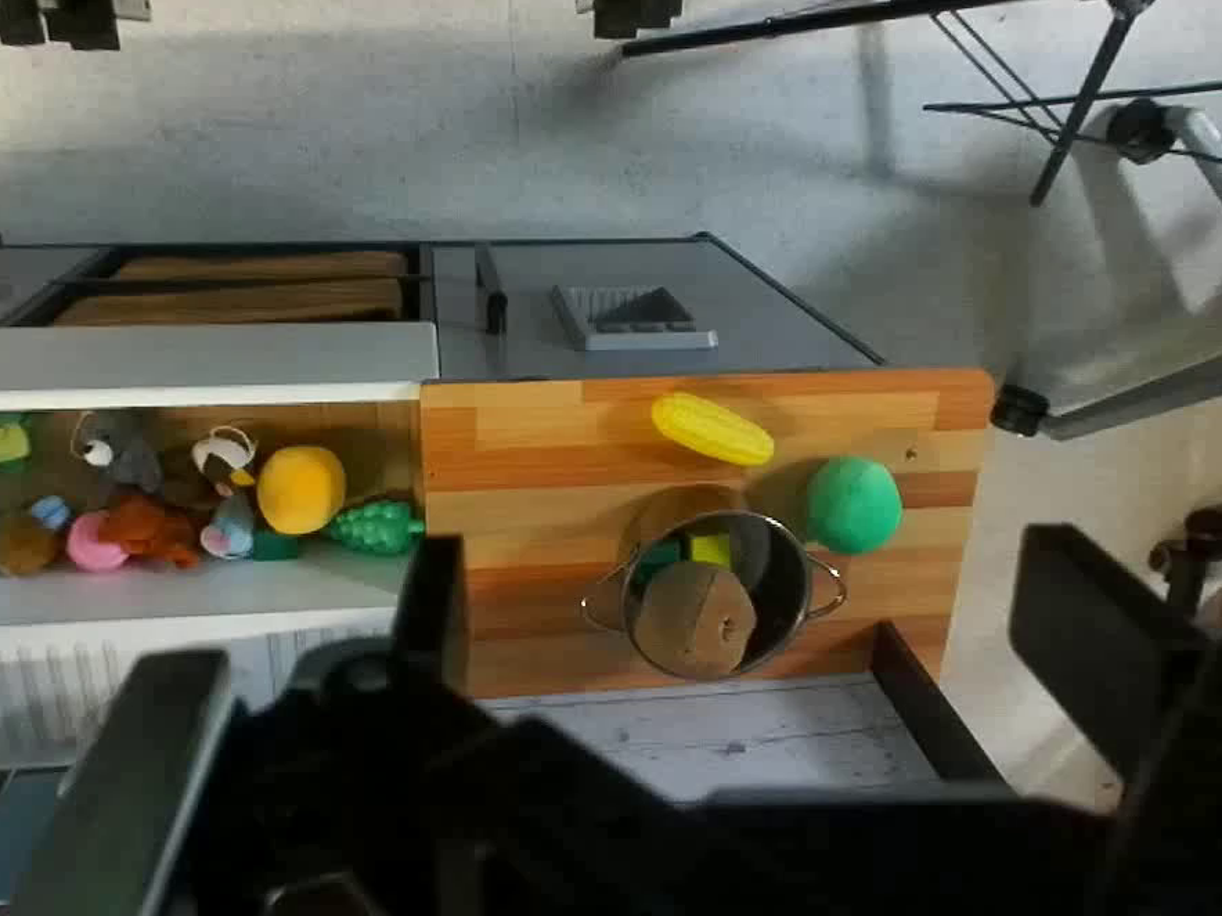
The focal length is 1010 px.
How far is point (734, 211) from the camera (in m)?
1.232
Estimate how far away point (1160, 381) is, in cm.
136.4
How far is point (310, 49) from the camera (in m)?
1.081
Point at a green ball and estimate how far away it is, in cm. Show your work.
Position in the image: (853, 491)
Edge pixels: (855, 457), (855, 554)
Size in pixels = 554 − 457 = 97 px
True size ≈ 6.6 cm
Distance = focal length × true size ÷ size in pixels = 1010 × 6.6 ÷ 97 = 68.7 cm
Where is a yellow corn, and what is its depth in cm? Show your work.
Position in the image: (692, 418)
Edge pixels: (654, 405), (771, 455)
Size in pixels = √((771 − 654)² + (455 − 405)²) = 127 px
True size ≈ 8.4 cm
Distance = focal length × true size ÷ size in pixels = 1010 × 8.4 ÷ 127 = 66.8 cm
